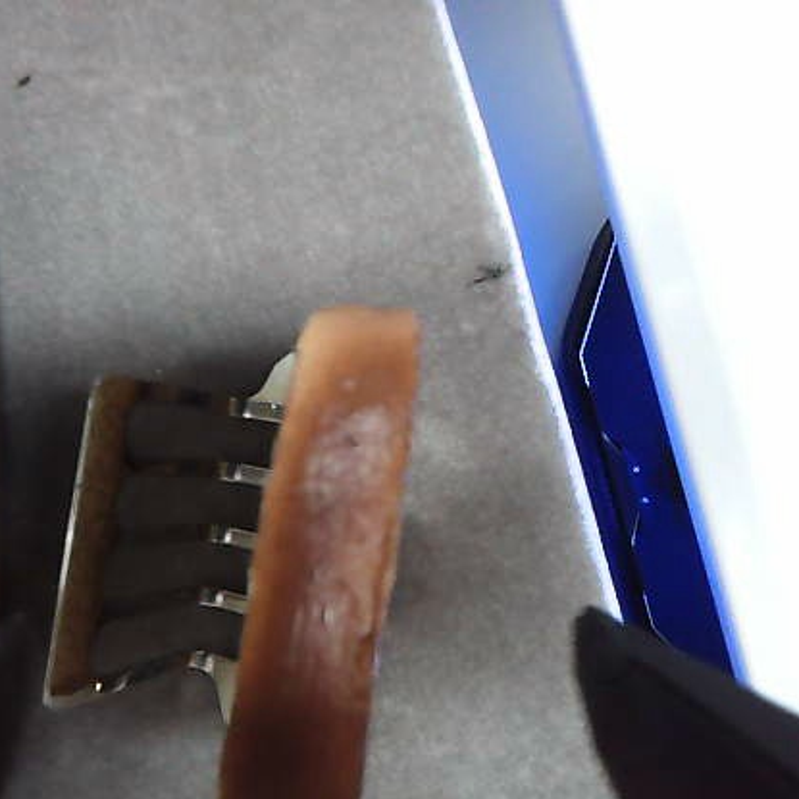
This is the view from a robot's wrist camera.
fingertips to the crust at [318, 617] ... 21 mm.
